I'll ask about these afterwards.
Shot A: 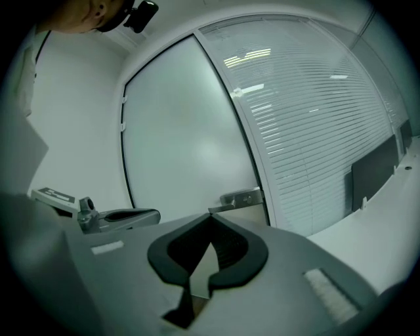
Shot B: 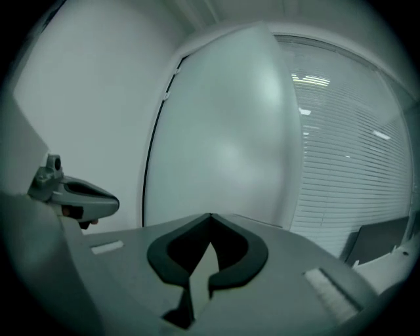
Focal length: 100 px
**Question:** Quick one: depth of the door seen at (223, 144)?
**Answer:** approximately 44.4 centimeters

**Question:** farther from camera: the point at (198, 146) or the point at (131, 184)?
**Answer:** the point at (131, 184)

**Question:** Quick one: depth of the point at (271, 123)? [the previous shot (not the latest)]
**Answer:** approximately 33.4 centimeters

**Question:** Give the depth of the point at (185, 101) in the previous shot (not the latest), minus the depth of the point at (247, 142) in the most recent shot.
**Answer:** 6.1 centimeters

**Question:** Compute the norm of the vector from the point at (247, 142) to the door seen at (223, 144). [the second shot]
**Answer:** approximately 10.8 centimeters

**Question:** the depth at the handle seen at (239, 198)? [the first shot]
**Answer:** approximately 37.0 centimeters

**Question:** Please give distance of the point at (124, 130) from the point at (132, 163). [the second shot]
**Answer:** approximately 27.4 centimeters

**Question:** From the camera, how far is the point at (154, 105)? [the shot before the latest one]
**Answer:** approximately 53.2 centimeters

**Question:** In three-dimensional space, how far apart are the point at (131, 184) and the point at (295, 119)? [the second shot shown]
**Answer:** approximately 107.5 centimeters

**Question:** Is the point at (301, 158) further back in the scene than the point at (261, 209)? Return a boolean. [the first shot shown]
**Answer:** false

